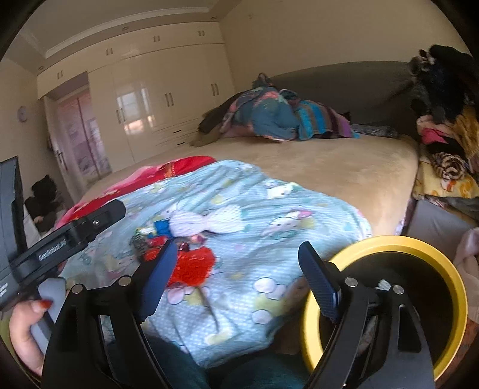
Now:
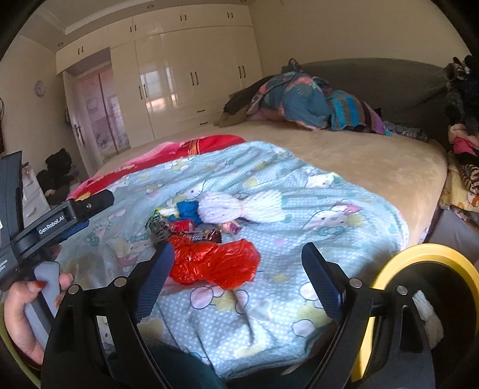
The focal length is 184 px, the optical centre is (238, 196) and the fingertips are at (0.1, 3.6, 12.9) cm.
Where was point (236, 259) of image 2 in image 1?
[198, 262]
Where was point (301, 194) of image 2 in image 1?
[259, 205]
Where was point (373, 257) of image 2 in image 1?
[325, 253]
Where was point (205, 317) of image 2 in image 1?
[179, 310]
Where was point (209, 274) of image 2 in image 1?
[179, 275]
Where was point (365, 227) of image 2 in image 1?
[316, 228]
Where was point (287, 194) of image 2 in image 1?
[248, 207]
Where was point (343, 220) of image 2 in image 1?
[296, 224]
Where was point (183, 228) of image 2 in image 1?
[160, 243]
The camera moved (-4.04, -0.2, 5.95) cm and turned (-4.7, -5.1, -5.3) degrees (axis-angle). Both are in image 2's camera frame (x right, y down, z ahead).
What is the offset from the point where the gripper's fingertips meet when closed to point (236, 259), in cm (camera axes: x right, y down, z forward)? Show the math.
Same point in image 1: (198, 262)
Lens distortion: too large to triangulate
Estimated depth ≈ 19.8 cm
Right of the camera ≈ -0.3 cm
Down from the camera ≈ 7.1 cm
From the fingertips = (right, down, depth) − fingertips = (-0.3, 7.1, 19.8) − (0.1, 3.6, 12.9) = (-0.4, 3.5, 6.9) cm
Would closing now pinch that exact spot? no
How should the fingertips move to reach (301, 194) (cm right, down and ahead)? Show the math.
Same point in image 1: (259, 205)
Lens distortion: too large to triangulate
Estimated depth ≈ 36.1 cm
Right of the camera ≈ 12.8 cm
Down from the camera ≈ -0.4 cm
From the fingertips = (right, down, depth) − fingertips = (12.8, -0.4, 36.1) − (0.1, 3.6, 12.9) = (12.7, -4.0, 23.2) cm
Would closing now pinch that exact spot? no
